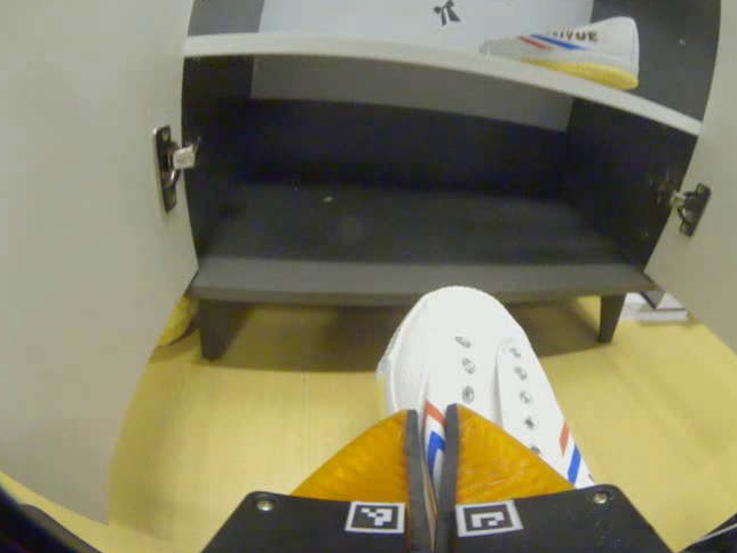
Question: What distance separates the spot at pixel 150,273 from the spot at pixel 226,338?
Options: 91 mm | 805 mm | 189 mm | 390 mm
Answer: 189 mm

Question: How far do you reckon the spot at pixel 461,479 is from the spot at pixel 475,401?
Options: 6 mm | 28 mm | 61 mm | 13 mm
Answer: 61 mm

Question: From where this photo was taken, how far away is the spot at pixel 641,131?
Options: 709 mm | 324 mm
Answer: 324 mm

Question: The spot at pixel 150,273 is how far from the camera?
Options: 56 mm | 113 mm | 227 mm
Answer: 227 mm

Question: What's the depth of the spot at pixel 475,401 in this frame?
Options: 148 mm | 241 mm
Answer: 148 mm

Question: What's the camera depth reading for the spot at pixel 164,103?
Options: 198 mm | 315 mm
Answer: 198 mm

